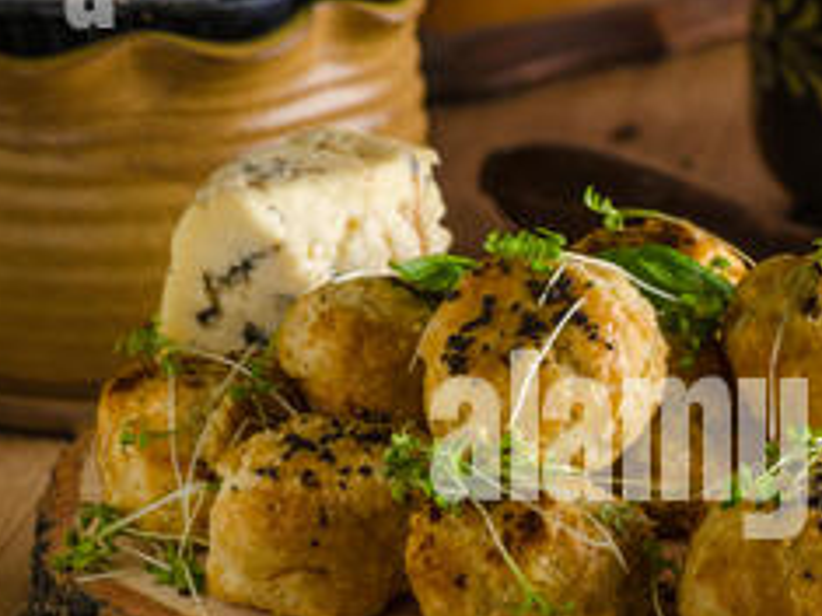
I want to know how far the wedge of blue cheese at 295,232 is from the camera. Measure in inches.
Around 30.5 in.

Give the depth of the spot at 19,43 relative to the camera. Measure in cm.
Close to 87.2 cm.

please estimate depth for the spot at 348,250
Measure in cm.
Somewhere near 78.5 cm.

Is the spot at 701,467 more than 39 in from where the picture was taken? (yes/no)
no

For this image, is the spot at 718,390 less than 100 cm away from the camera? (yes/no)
yes

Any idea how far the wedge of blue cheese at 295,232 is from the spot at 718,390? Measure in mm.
Around 115 mm.

